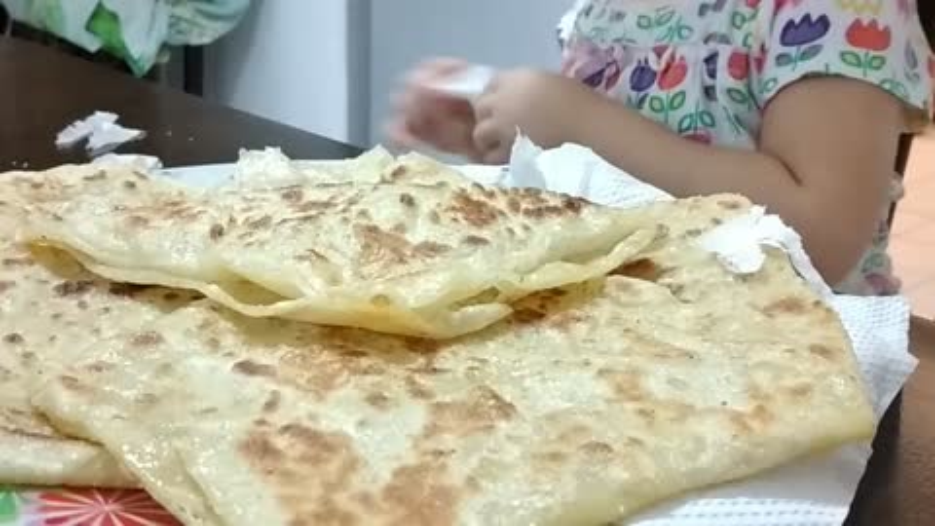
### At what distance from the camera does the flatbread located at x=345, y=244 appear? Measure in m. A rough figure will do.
Around 0.86 meters.

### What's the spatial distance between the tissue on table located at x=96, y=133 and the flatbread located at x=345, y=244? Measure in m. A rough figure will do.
That's roughly 0.27 meters.

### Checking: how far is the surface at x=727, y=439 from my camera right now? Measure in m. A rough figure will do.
The surface at x=727, y=439 sits about 0.79 meters away.

